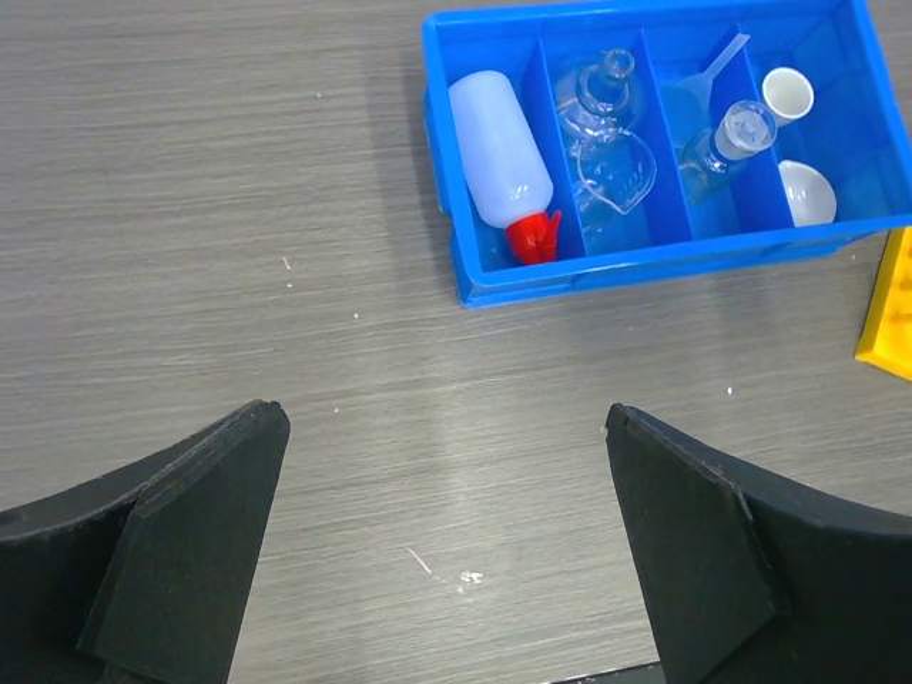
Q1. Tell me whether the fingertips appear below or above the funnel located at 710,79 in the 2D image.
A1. Below.

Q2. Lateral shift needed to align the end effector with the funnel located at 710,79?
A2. Right by 8.1in.

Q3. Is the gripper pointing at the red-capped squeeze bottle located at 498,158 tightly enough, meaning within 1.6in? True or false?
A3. False.

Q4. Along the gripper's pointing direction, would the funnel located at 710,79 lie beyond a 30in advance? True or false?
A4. False.

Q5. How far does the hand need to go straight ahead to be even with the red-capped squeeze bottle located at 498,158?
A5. 11.0in.

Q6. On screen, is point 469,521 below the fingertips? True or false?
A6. True.

